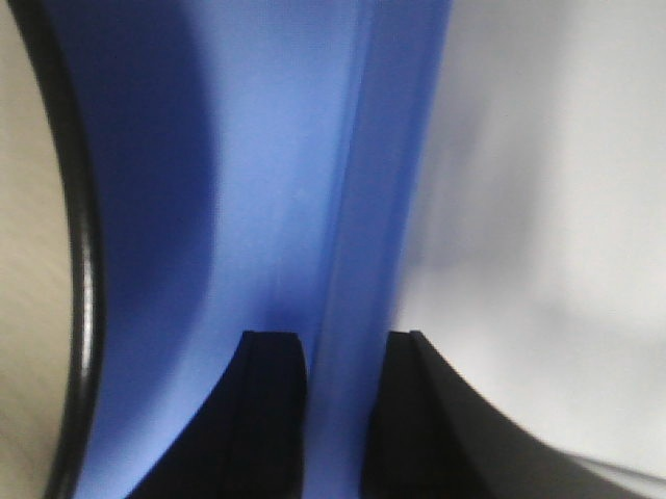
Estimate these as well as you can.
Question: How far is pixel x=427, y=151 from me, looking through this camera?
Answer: 16.8 centimeters

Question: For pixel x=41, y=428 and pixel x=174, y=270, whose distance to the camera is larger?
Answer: pixel x=174, y=270

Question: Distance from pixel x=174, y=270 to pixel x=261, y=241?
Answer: 2.3 centimeters

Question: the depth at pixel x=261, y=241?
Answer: 12.8 centimeters

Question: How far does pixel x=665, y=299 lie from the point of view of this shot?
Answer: 16.2 centimeters

